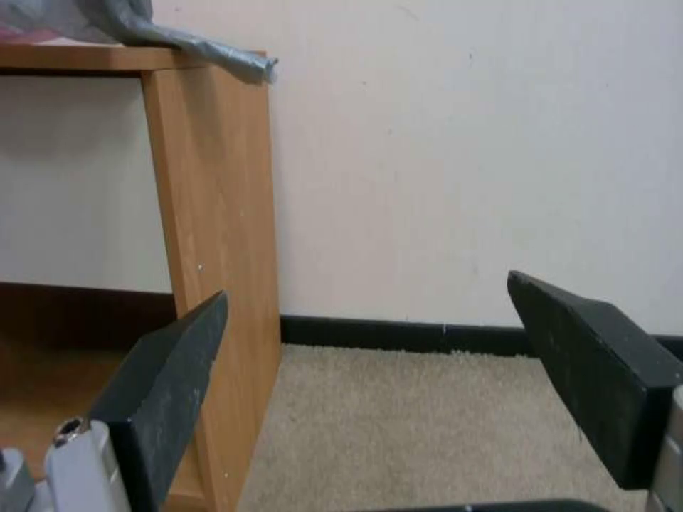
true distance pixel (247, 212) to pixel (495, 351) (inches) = 24.5
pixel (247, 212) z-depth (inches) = 20.3
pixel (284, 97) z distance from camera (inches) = 24.8
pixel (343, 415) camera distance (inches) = 26.0
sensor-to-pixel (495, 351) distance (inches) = 32.1
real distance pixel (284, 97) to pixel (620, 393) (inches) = 24.7
